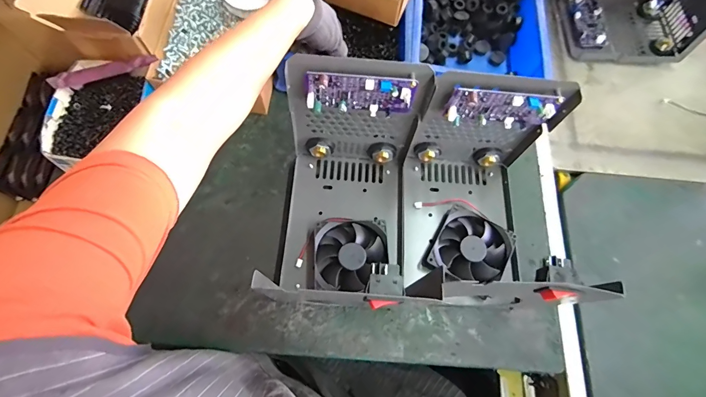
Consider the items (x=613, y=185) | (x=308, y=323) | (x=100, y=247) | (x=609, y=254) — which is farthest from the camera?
(x=613, y=185)

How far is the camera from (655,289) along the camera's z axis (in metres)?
0.484

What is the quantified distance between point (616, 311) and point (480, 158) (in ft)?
0.862

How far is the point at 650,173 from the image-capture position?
55.7cm

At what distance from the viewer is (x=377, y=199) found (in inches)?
19.64

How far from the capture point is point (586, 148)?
57.3 centimetres

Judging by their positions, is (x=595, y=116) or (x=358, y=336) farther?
(x=595, y=116)

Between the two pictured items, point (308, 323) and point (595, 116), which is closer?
point (308, 323)

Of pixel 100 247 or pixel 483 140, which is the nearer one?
pixel 100 247

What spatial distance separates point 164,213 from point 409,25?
0.425m

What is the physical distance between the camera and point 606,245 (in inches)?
19.47

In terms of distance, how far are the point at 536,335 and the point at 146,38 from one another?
0.643 m

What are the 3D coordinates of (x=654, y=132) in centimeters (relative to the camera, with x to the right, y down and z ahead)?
(49.1, -10.7, 58.5)

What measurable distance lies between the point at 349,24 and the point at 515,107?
1.017ft

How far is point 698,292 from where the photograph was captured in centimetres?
48.7

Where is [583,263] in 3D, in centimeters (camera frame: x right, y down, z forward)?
(30.7, 8.7, 48.0)

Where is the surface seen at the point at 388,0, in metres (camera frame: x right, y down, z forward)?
(0.048, -0.269, 0.488)

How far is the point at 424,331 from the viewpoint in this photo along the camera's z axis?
45.5 cm

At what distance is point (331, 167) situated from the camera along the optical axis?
0.513 metres

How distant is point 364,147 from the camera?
49.2 cm

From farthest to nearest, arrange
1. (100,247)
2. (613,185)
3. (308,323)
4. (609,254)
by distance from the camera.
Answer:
(613,185) > (609,254) > (308,323) > (100,247)

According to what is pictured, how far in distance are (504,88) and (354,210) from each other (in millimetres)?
238

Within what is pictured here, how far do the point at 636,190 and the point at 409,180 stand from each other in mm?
349
